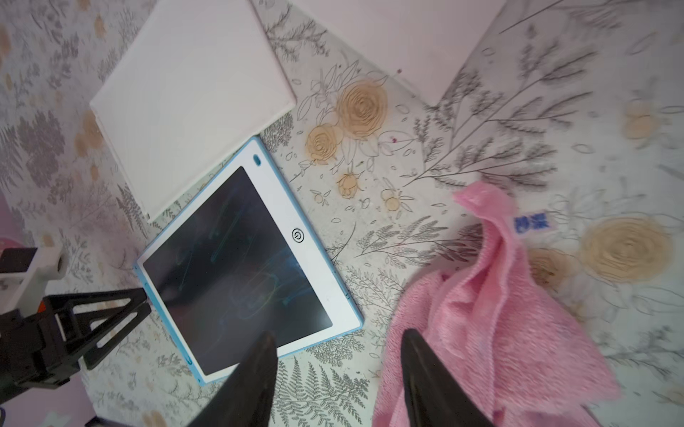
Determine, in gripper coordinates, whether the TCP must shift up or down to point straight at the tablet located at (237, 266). down
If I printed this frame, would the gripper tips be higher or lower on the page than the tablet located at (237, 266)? lower
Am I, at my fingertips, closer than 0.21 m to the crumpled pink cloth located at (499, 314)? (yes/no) yes
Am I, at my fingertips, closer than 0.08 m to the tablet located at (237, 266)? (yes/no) no
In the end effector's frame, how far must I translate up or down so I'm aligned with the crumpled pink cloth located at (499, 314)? down by 0.033 m
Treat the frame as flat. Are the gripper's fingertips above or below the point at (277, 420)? above
